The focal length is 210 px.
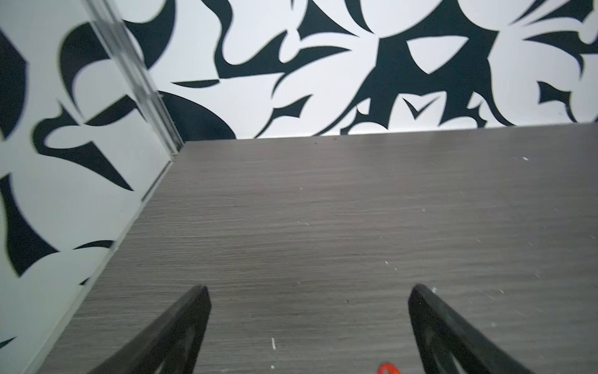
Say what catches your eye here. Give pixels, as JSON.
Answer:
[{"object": "red tag", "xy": [388, 368]}]

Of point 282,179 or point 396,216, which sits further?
point 282,179

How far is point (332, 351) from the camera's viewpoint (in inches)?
8.50

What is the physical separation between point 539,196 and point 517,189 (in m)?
0.029

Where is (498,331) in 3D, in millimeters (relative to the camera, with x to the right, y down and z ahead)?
(203, 151, 221)

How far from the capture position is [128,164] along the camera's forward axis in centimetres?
41.6

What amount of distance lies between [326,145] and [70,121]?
1.423ft

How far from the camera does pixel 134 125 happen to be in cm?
43.3

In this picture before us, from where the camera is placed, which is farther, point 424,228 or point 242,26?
point 242,26

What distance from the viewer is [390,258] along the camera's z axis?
0.923 ft

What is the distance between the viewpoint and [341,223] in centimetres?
32.2

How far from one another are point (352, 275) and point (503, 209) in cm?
26.5

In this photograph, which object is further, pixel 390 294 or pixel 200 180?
pixel 200 180

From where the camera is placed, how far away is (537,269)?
0.860 feet

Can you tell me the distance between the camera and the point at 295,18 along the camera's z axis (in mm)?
384

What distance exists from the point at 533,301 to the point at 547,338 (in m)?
0.035

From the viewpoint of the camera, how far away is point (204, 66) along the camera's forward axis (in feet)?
1.410

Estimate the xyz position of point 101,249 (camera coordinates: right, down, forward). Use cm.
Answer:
(-35.3, 11.4, 35.9)
